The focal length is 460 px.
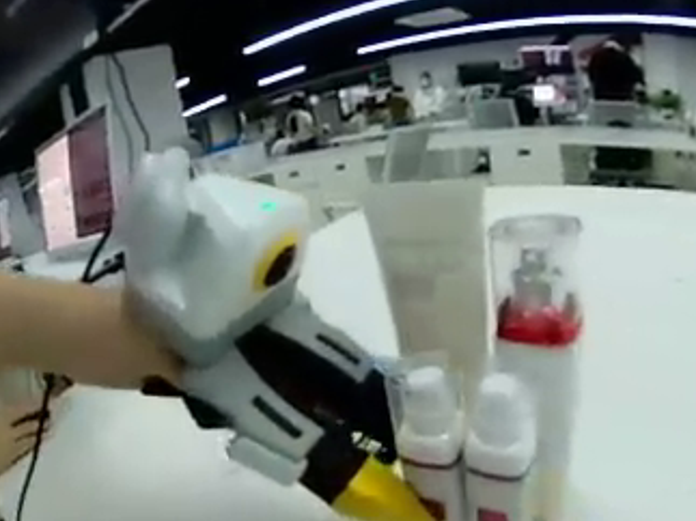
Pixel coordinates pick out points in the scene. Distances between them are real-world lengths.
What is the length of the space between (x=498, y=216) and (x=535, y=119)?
374.0cm

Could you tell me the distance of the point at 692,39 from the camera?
13.725 feet

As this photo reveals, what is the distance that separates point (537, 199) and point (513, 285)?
0.826 metres

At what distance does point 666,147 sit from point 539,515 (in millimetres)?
2338

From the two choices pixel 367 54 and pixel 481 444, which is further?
pixel 367 54

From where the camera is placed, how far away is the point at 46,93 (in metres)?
0.572

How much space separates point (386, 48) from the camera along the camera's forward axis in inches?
215.98

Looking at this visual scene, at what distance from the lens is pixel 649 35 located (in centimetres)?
448.4

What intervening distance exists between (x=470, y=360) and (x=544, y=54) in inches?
202.78

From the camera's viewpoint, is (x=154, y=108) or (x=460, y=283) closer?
(x=460, y=283)

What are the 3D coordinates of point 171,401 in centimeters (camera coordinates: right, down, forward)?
(-19.1, 14.1, 43.8)

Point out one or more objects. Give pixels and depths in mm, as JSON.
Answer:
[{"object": "tube", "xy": [429, 261], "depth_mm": 201}, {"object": "tall bottle", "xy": [537, 347], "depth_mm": 175}]

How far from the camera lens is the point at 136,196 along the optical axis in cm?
16.0

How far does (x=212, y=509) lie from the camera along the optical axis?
27.6 centimetres

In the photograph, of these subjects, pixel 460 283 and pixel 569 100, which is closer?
pixel 460 283

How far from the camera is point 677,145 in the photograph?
190.2 cm

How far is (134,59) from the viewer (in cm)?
438.3

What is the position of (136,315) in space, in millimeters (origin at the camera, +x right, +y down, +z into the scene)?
(-95, 20, 186)
